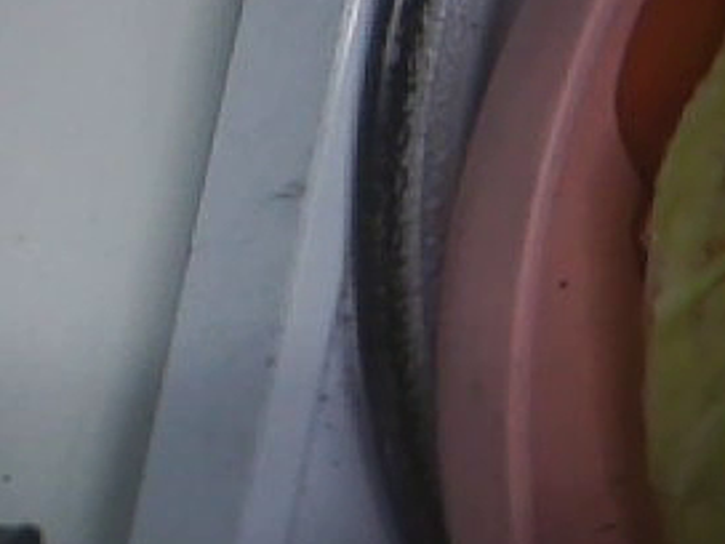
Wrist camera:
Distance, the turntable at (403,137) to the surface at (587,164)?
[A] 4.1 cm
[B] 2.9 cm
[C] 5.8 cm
B
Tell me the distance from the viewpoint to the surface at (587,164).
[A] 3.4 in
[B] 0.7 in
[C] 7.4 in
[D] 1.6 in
C
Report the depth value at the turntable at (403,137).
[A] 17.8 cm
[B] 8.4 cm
A
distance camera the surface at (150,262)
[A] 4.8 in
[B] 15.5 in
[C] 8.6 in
C
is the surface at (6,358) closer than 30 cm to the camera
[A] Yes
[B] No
A
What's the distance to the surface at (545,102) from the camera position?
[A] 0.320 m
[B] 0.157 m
B
